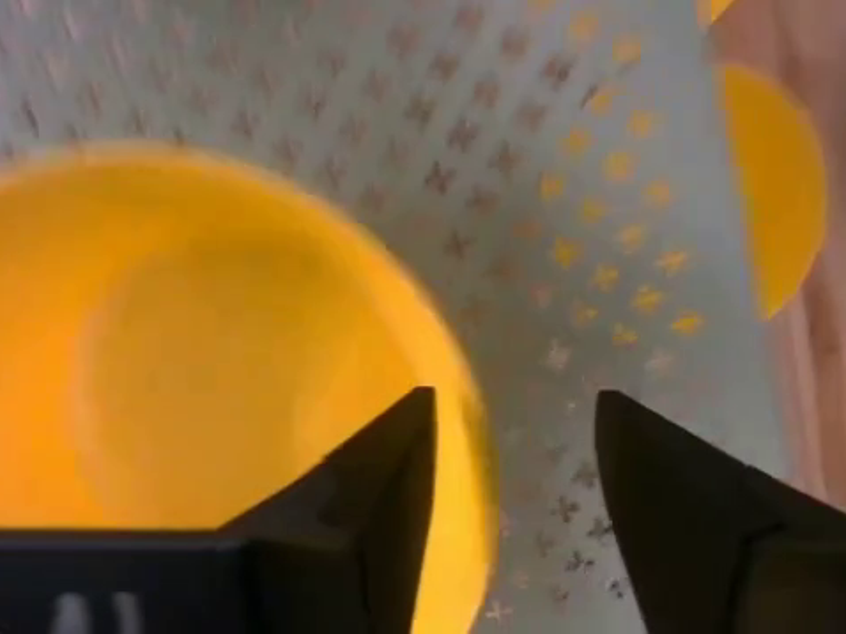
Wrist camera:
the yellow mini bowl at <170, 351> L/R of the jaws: left
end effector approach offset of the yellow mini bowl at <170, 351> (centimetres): 2.9
